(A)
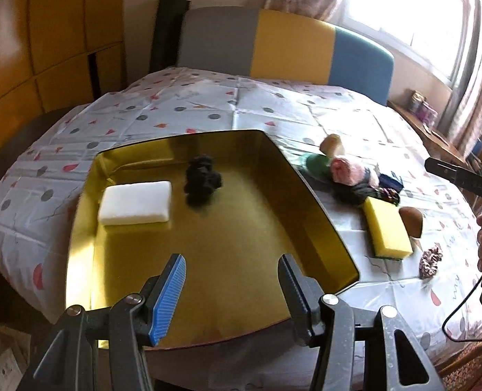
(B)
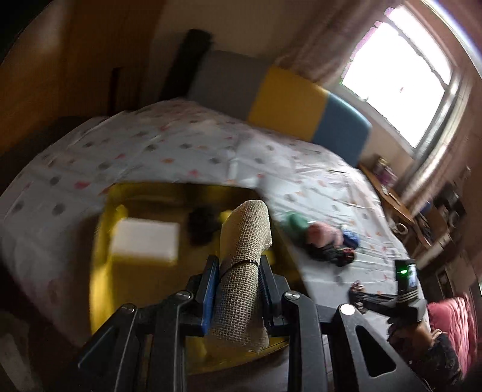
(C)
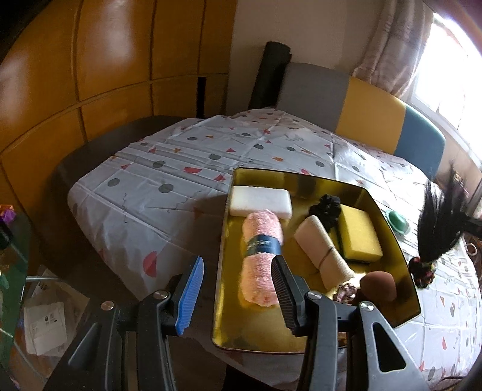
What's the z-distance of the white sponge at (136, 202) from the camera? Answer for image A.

The depth is 247 millimeters.

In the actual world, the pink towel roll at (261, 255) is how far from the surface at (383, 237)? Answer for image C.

Estimated: 234 millimeters.

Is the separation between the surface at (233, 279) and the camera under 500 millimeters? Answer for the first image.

yes

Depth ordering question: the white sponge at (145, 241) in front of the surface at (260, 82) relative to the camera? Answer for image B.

yes

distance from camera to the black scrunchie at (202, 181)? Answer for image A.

It's about 273 millimeters away.

